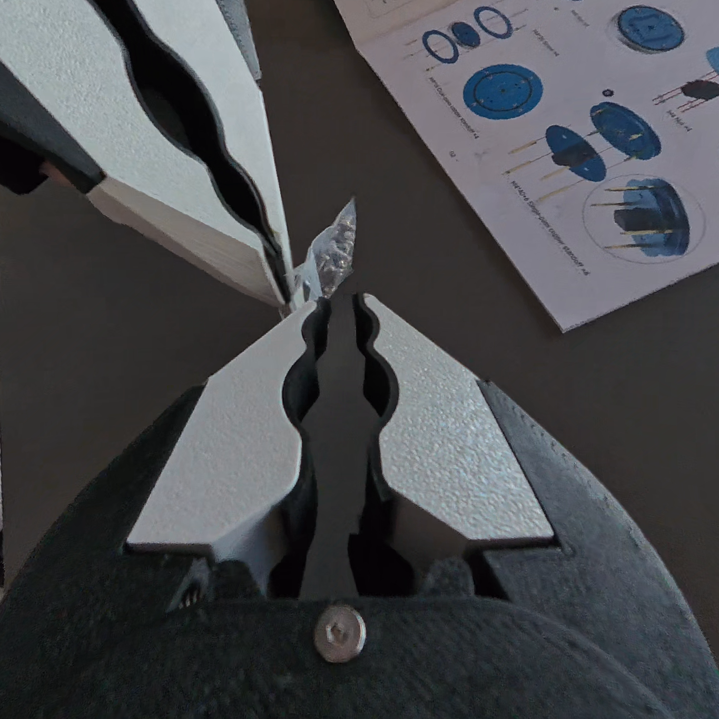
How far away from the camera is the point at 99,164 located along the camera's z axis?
0.308 feet

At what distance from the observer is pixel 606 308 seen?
6.78 inches

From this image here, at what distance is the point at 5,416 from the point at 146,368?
7.2 centimetres

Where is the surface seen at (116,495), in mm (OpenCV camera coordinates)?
(-41, 22, 71)

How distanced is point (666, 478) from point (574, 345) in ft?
0.176

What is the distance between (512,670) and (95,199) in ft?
0.406

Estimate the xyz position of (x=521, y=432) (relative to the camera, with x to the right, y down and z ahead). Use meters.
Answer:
(0.031, 0.014, 0.085)

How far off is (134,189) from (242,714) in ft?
0.341

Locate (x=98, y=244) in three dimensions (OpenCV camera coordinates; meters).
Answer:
(-0.144, -0.064, 0.225)

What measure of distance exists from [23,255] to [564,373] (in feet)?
0.928

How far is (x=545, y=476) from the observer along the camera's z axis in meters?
0.076

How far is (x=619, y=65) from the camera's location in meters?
0.212

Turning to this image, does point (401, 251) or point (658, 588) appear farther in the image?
point (401, 251)

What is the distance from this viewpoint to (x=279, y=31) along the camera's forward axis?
0.263 metres

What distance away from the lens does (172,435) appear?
8.2 cm

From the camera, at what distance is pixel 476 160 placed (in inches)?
8.11

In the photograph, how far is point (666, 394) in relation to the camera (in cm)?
15.8

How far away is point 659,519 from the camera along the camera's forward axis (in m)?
0.146
